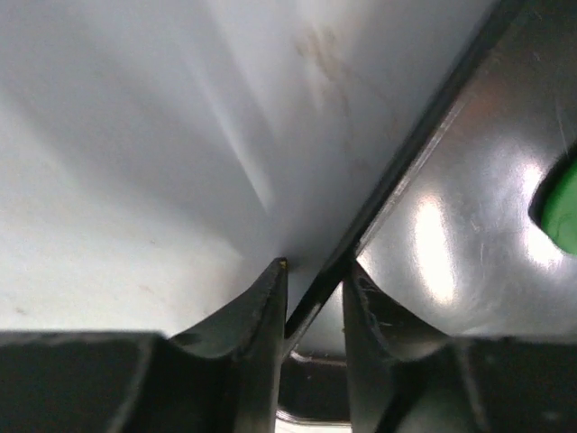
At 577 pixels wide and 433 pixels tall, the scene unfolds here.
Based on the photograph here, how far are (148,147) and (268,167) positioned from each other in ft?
0.117

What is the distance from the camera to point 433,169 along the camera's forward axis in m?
0.133

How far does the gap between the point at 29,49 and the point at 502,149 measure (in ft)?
0.468

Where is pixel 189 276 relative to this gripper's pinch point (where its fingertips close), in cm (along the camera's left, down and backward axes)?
(4.7, 0.5, -0.1)

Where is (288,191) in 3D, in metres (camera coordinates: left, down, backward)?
(0.000, -0.008, -0.132)

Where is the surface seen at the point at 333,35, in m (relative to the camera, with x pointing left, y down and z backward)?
(-0.012, -0.049, -0.103)

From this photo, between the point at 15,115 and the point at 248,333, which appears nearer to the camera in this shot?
the point at 248,333

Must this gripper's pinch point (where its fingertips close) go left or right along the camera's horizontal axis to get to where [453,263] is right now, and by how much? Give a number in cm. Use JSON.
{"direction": "right", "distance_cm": 6.3}

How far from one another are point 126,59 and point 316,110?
52 mm

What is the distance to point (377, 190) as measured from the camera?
135mm

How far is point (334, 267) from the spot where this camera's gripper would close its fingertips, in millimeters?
9

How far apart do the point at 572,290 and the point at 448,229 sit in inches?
3.75

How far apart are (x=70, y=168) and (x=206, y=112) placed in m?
0.043

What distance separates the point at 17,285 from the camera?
14.1cm

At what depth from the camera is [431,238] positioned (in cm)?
15.4

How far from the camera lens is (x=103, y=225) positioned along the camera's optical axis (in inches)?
5.14

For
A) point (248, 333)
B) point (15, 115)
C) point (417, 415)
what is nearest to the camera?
point (417, 415)

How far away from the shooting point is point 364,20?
0.102 m

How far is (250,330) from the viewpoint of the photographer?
7.9cm

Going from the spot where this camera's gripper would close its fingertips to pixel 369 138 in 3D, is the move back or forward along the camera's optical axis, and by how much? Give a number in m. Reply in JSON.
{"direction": "back", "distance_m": 0.026}

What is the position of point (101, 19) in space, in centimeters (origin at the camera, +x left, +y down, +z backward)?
(4.4, -4.7, -9.5)

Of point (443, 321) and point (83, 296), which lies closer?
point (83, 296)

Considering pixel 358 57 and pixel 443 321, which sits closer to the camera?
pixel 358 57

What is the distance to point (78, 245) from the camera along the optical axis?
13.4cm

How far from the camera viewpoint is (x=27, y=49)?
0.098 m

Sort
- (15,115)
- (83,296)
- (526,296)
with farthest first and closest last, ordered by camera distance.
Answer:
1. (526,296)
2. (83,296)
3. (15,115)
